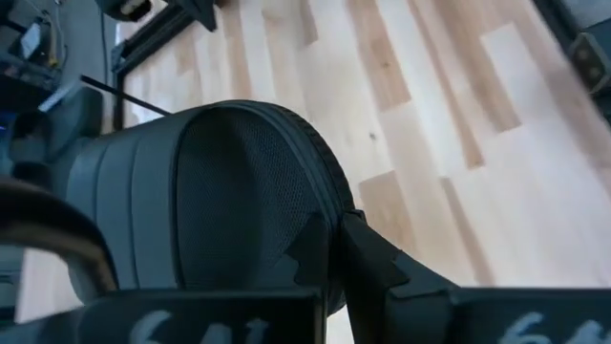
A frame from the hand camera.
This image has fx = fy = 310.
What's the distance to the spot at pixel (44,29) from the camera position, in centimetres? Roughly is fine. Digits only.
357
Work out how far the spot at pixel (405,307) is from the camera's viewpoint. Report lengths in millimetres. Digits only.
50
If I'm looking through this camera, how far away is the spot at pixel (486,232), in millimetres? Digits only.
298
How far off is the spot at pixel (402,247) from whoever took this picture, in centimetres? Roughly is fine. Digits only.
33
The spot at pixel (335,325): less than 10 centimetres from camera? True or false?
false
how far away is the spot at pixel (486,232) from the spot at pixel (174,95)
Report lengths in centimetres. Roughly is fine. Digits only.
58
